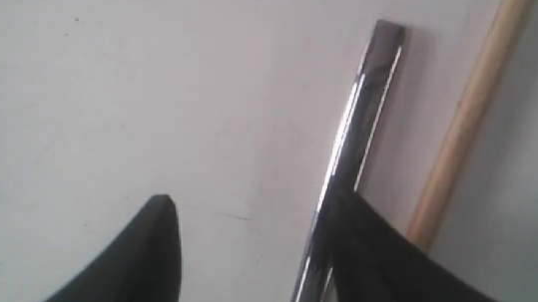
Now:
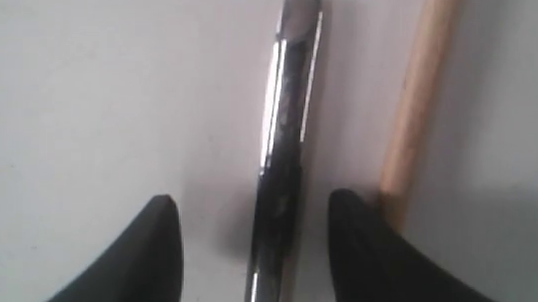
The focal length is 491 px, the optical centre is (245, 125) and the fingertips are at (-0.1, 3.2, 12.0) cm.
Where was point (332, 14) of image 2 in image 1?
[412, 41]
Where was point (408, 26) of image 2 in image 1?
[471, 59]
